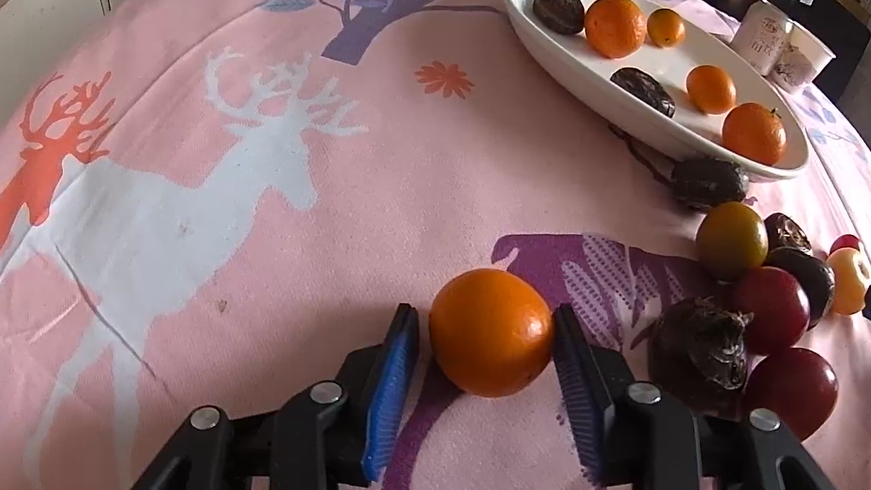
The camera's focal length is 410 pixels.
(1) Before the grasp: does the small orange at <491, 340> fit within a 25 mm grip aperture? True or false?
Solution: false
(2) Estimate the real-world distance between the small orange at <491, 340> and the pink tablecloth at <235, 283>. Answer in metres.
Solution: 0.09 m
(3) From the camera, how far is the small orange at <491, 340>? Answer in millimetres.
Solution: 102 mm
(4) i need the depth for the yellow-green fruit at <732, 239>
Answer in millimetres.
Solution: 155 mm
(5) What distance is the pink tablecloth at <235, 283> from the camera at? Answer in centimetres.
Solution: 12 cm
